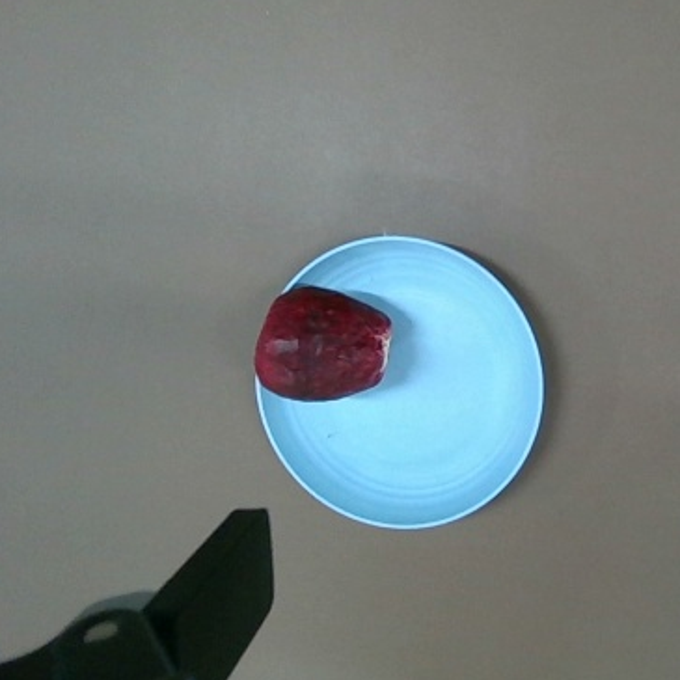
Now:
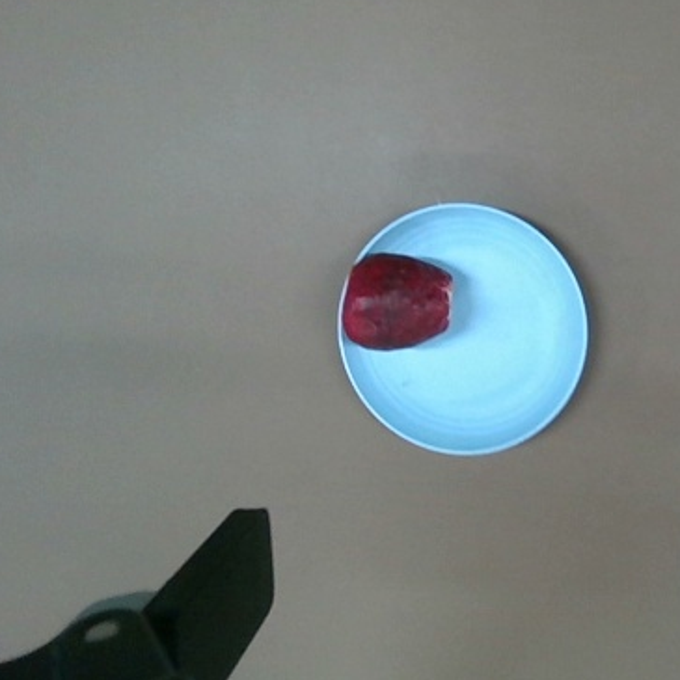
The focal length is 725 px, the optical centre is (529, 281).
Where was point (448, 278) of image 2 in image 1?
[385, 323]
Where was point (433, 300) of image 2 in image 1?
[363, 350]
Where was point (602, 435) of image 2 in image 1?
[552, 518]
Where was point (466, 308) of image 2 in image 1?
[407, 357]
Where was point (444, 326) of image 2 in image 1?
[375, 379]
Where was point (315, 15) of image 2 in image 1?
[265, 1]
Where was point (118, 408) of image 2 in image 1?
[5, 428]
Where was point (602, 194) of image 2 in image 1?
[577, 241]
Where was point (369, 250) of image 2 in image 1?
[298, 281]
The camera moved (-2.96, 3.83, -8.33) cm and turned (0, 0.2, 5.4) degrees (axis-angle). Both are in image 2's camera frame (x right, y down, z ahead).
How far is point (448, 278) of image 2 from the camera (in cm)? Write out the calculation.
Same point in image 1: (385, 323)
Lens distortion: small
With the camera's turn undone = (385, 323) rotated by (0, -0.2, -5.4) degrees = (387, 337)
Disparity in x = 387 - 448 = -61 px
Pixels from centre = 387 - 529 = -142 px
Depth = (focal length * move right - pixels from centre * move ahead) / disparity = (725 * (-2.96) - (-142) * (-8.33)) / (-61) = (-2146 - 1182.86) / (-61) = -3328.86 / (-61) = 54.6 cm
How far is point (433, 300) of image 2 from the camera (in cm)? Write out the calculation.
Same point in image 1: (363, 350)
Lens distortion: small
With the camera's turn undone = (363, 350) rotated by (0, -0.2, -5.4) degrees = (368, 366)
Disparity in y = 366 - 300 = 66 px
Pixels from centre = 366 - 281 = 85 px
Depth = (focal length * move down - pixels from centre * move ahead) / disparity = (725 * 3.83 - 85 * (-8.33)) / 66 = (2776.75 - (-708.05)) / 66 = 3484.8 / 66 = 52.8 cm
